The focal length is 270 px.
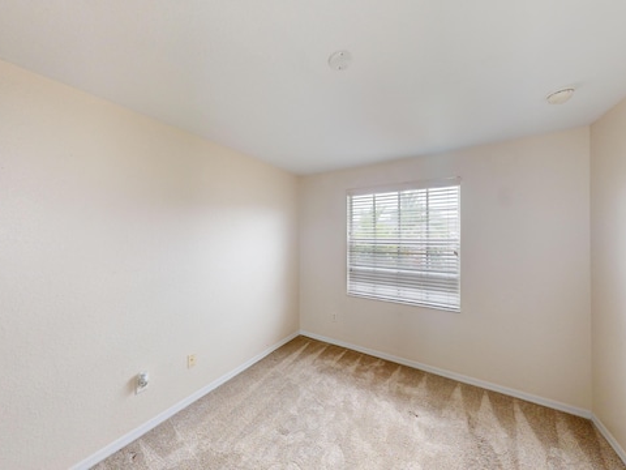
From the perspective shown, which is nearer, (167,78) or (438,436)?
(167,78)

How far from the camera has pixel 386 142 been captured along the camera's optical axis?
236 cm

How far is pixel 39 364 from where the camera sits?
147cm

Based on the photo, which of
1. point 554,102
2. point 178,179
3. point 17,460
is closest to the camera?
point 17,460

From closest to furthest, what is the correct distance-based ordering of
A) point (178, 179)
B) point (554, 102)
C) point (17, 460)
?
point (17, 460)
point (554, 102)
point (178, 179)

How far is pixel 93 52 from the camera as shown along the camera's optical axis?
1284 millimetres

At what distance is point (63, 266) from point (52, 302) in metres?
0.20

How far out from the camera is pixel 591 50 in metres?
1.23

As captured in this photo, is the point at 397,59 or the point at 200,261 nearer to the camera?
the point at 397,59

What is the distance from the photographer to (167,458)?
1.68m

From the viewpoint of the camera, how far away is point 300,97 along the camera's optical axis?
1.63 m

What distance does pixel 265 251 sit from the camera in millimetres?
3020

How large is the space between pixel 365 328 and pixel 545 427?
1593 millimetres

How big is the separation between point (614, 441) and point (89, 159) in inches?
147

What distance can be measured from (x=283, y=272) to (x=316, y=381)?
1.27 meters

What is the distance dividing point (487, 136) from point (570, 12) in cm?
124

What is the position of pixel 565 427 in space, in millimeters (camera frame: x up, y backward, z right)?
(-1367, -1911, 1791)

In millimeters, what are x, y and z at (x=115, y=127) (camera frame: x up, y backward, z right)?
(695, -1759, -1279)

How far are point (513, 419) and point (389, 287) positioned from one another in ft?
4.59

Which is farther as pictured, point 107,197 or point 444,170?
point 444,170

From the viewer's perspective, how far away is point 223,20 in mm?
1091

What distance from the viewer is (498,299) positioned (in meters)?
2.34

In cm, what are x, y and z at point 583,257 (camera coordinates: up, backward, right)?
(-17, -202, 203)
